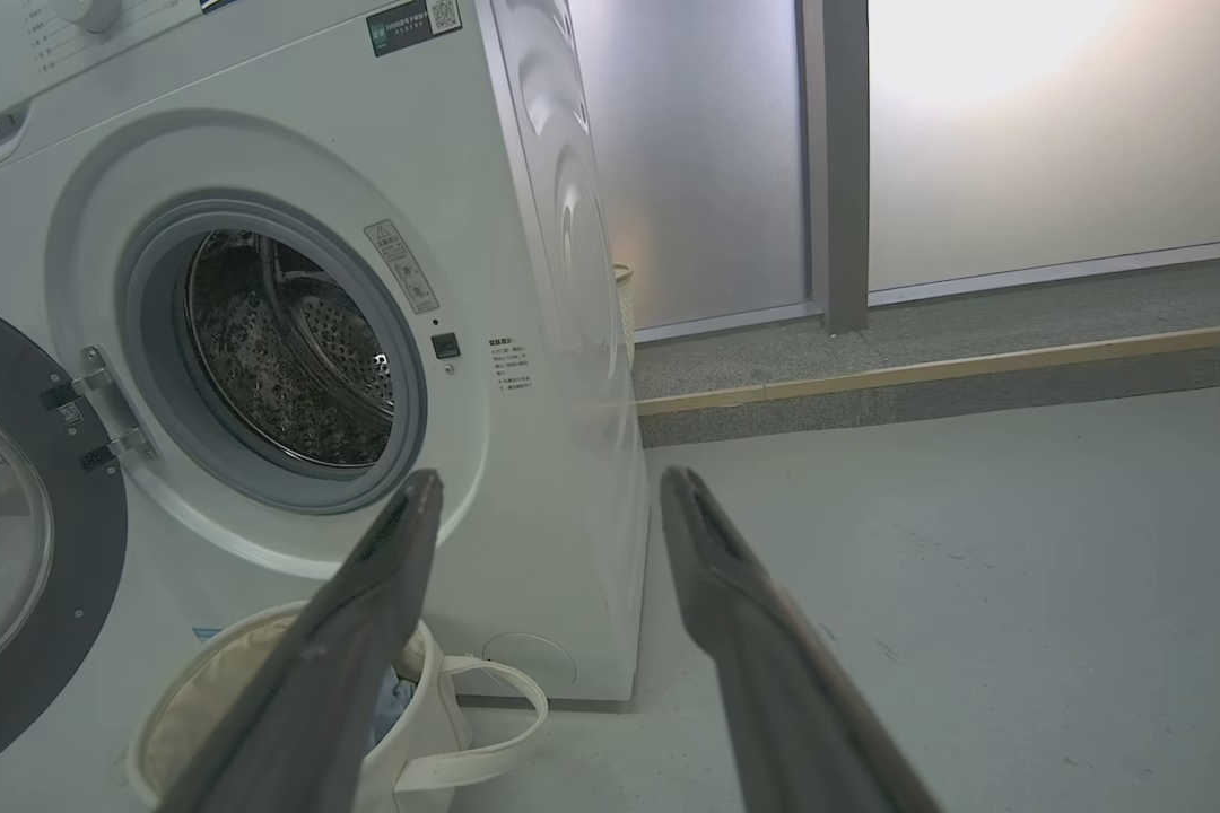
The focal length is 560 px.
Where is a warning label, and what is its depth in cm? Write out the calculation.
Position in the image: (380, 233)
Opposite edges: (376, 223), (430, 310)
Apparent size = √((430 - 376)² + (310 - 223)²) = 102 px
Physical size ≈ 7.8 cm
Distance from the camera = focal length · physical size / apparent size = 560 · 7.8 / 102 = 42.8 cm
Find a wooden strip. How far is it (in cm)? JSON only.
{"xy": [1022, 363], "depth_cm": 91.5}
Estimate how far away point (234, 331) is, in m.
0.763
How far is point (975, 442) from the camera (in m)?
0.889
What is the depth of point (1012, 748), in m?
0.476
